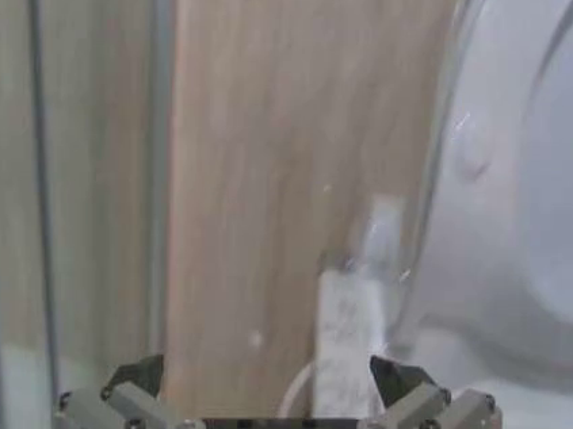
Question: What's the distance from my viewpoint to the surface at <493, 58>, in cm? Reply in plain English.
Answer: That's 50.5 centimeters.

Question: Straight-line distance, the surface at <19, 79> to the surface at <236, 163>, in cm? Reply in plain English.
Answer: Around 44.5 centimeters.

Question: From where this photo was taken, how far away is the surface at <19, 79>, in cm? Reply in plain English.
Answer: Somewhere near 45.2 centimeters.

